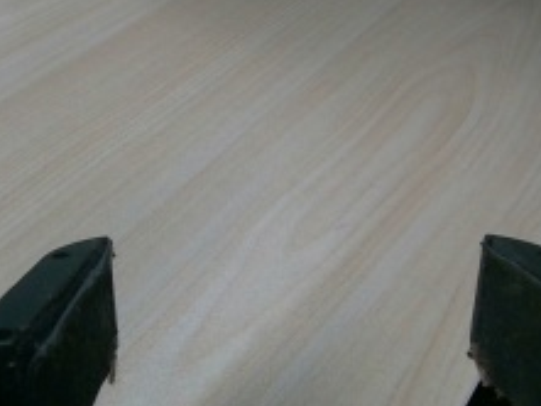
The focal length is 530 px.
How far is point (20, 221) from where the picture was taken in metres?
0.167

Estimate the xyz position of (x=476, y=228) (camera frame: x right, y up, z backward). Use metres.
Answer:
(0.069, -0.009, -0.181)

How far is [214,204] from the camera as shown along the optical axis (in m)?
0.178

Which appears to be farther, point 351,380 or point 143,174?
point 143,174

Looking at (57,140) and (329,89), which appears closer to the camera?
(57,140)

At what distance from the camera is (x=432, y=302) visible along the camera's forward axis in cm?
16.2

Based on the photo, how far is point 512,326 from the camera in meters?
0.088

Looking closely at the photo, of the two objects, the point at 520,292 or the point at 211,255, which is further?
the point at 211,255

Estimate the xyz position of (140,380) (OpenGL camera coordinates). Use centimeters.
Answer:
(-3.5, -4.8, -13.9)

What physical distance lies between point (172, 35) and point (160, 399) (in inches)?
6.27

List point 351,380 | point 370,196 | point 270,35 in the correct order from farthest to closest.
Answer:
point 270,35, point 370,196, point 351,380

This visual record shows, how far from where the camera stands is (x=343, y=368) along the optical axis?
0.146 m

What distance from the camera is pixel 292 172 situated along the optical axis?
19.0 cm

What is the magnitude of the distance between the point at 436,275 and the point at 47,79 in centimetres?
16.4

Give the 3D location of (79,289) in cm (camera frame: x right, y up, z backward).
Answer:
(-3.0, -1.3, -8.1)

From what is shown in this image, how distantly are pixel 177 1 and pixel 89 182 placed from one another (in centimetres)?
11.4

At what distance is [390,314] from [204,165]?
3.20 inches

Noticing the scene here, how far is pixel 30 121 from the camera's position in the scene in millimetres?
195

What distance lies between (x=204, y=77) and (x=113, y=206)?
0.073m

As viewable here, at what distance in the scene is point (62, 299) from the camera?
7.6 cm

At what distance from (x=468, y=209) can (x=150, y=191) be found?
11.0 centimetres

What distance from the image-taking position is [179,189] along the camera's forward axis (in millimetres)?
181

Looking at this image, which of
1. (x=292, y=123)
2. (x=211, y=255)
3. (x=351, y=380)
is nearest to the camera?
(x=351, y=380)
